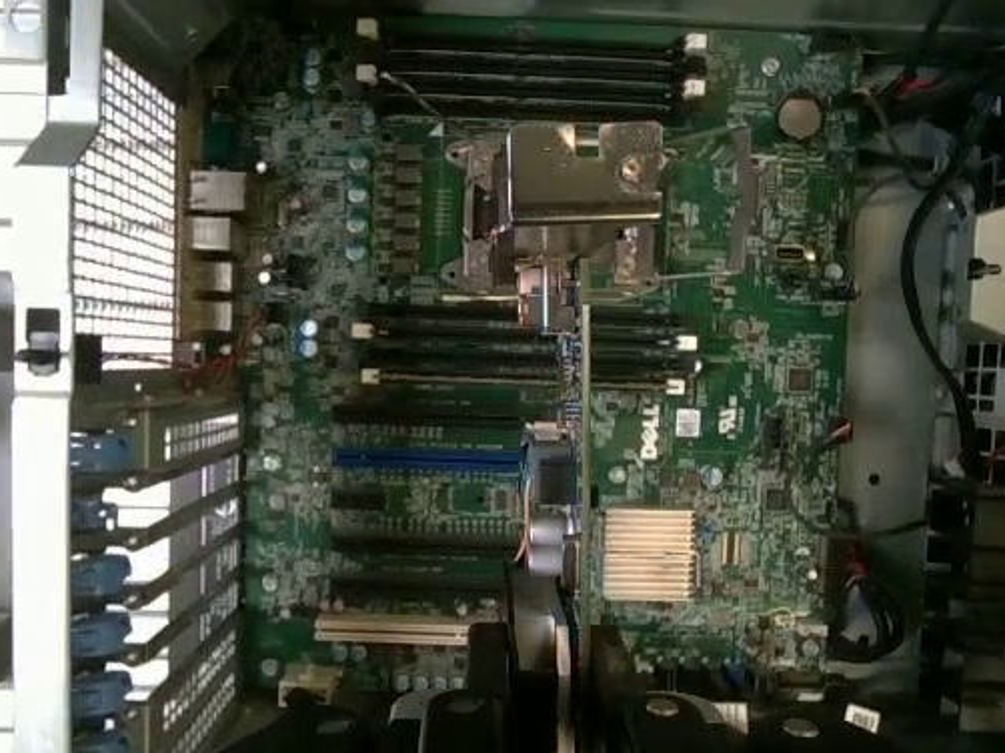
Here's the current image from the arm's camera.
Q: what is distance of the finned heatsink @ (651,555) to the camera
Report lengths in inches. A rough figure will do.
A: 15in
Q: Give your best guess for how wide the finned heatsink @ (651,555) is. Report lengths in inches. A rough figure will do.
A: 2in
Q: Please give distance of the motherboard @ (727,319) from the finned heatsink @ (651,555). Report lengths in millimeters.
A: 117mm
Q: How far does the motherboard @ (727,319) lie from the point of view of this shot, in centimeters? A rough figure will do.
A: 37cm
